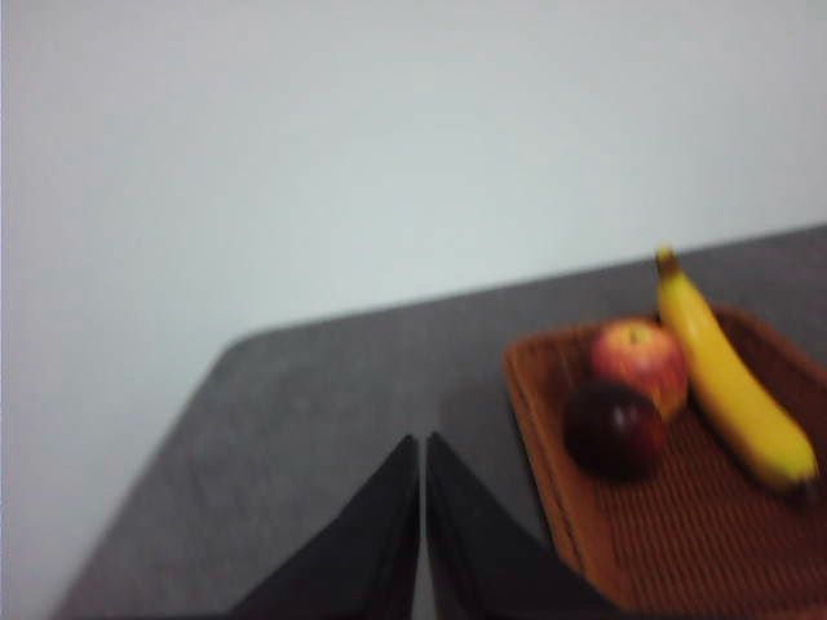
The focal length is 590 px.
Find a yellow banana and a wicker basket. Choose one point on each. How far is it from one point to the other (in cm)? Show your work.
Yellow banana: at (759, 432), depth ~ 35.9 cm
Wicker basket: at (693, 539), depth ~ 34.2 cm
Offset in the image plane ~ 7.6 cm
Depth offset = 35.9 - 34.2 = 1.7 cm
Distance = sqrt(offset in the image plane**2 + depth offset**2) = sqrt(7.6**2 + 1.7**2) = 7.8 cm
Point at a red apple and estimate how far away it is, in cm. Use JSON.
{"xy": [636, 354], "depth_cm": 41.4}
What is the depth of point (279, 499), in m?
0.467
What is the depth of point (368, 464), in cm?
48.5
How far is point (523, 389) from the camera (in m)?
0.426
